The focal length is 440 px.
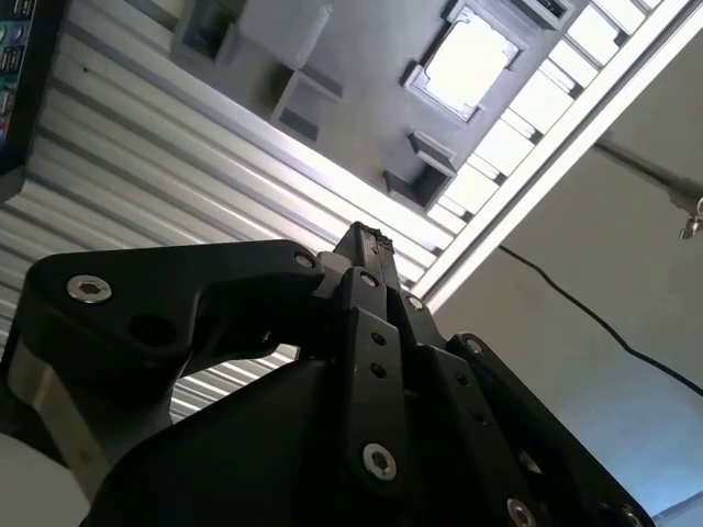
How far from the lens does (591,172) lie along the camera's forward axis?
118.2 centimetres

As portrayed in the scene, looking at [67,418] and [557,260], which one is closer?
[67,418]

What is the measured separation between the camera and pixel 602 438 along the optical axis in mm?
1844

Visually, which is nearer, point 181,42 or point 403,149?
point 181,42

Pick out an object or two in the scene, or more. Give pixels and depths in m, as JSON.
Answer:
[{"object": "cpu", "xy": [467, 60], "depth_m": 0.278}]

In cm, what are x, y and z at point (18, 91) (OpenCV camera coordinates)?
(-21.9, -11.3, 28.2)

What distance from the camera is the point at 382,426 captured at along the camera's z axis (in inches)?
2.74

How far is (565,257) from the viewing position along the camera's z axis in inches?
52.18

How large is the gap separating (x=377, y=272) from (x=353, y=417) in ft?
0.22

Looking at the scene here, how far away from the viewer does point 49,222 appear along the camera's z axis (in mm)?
355

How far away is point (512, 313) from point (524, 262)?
206mm

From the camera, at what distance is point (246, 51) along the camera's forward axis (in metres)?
0.29

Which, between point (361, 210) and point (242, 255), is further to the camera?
point (361, 210)

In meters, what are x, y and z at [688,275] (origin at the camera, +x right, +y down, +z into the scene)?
(1.078, 0.039, 1.373)

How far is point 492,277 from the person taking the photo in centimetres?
136.5

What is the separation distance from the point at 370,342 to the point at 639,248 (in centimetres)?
150.9

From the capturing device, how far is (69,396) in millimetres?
66

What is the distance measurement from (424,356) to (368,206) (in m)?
0.27
